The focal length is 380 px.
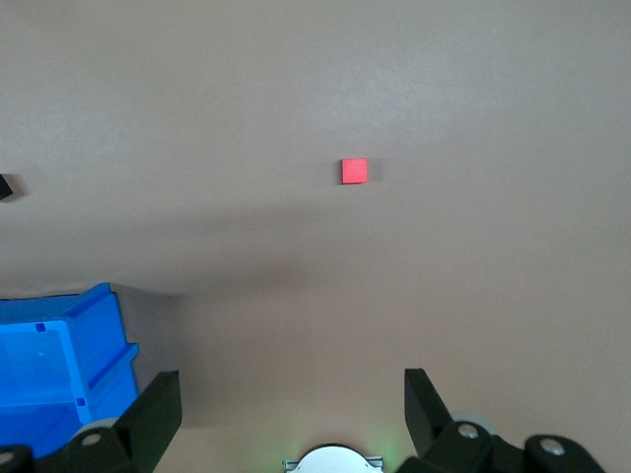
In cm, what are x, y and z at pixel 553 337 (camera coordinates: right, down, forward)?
(39.3, 16.6, 63.0)

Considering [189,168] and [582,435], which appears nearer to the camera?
[189,168]

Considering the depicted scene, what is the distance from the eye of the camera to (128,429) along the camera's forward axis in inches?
4.46

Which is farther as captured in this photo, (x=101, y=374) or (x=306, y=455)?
(x=306, y=455)

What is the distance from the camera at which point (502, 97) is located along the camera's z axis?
54.2 centimetres

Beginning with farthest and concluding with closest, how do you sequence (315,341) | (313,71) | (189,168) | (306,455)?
(306,455) → (315,341) → (189,168) → (313,71)

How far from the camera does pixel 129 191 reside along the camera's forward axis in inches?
23.79

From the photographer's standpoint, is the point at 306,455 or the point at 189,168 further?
the point at 306,455

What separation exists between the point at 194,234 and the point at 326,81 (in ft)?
1.026

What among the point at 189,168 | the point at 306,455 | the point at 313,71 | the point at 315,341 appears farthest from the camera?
the point at 306,455

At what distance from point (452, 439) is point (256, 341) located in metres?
0.589

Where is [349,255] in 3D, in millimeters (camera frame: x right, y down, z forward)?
(50, 28, 613)

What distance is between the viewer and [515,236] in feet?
1.942

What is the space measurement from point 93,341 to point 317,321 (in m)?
0.347

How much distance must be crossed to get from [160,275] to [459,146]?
1.705 feet

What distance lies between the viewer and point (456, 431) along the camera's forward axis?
0.104 m

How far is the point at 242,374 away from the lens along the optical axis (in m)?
0.677

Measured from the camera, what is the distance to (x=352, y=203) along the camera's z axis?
23.29 inches

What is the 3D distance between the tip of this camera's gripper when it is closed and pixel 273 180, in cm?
45.4

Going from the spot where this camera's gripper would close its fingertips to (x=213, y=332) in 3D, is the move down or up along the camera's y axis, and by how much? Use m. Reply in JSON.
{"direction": "down", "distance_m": 0.104}

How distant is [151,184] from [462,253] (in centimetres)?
50.4

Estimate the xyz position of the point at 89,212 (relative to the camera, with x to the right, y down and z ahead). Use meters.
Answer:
(-0.372, -0.042, 0.616)

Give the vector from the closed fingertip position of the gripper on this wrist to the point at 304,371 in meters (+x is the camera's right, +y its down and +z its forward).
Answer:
(-0.013, 0.176, 0.506)

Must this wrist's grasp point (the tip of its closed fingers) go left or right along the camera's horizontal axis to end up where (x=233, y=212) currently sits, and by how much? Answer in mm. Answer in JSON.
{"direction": "left", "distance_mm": 123}

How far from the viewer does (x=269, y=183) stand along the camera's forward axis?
590 mm

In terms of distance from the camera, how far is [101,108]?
0.575m

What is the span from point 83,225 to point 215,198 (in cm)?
22.9
